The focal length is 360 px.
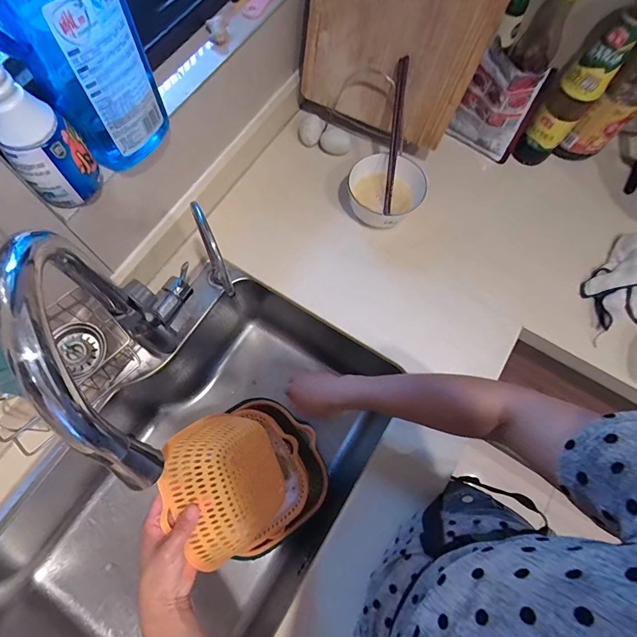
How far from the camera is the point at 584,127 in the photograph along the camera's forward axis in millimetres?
707

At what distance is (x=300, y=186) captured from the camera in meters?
0.693

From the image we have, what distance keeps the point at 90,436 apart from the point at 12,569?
1.951 feet

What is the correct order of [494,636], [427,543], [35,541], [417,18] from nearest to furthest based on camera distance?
[494,636], [427,543], [417,18], [35,541]

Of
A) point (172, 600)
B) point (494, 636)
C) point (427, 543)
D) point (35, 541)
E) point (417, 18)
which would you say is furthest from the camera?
point (35, 541)

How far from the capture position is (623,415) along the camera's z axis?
29.6 centimetres

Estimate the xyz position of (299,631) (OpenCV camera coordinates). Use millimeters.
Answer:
(-29, 433, 474)

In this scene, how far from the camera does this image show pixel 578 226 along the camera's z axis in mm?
725

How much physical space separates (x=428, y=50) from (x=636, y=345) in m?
0.560

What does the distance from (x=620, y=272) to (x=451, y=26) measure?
18.70 inches

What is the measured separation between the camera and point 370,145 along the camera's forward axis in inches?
28.45

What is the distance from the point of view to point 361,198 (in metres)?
0.660

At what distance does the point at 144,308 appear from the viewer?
0.451 m

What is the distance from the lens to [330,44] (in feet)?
2.000

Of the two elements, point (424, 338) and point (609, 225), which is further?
point (609, 225)

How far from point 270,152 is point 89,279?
0.462 meters

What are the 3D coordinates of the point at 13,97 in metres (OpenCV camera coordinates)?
(-0.286, -0.206, 0.323)

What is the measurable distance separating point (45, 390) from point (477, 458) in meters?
0.586

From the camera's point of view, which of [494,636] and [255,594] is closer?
[494,636]

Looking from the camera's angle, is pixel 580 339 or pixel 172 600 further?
pixel 580 339

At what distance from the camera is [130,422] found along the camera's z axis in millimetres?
659

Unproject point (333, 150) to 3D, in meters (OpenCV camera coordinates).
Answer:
(0.024, -0.318, 0.706)

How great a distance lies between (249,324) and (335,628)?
0.538 m
